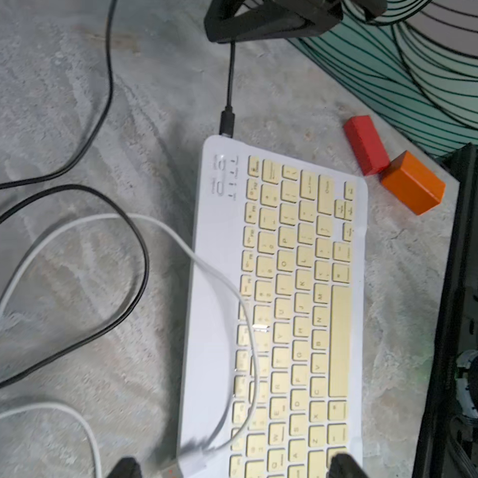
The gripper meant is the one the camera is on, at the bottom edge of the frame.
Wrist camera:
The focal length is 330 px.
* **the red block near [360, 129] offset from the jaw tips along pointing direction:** 329 millimetres.
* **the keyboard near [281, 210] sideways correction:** Right 38 millimetres.
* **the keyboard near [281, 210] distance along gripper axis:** 197 millimetres.
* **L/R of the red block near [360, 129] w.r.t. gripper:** Right.
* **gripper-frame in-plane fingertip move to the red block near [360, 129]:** Right 138 millimetres, up 62 millimetres.
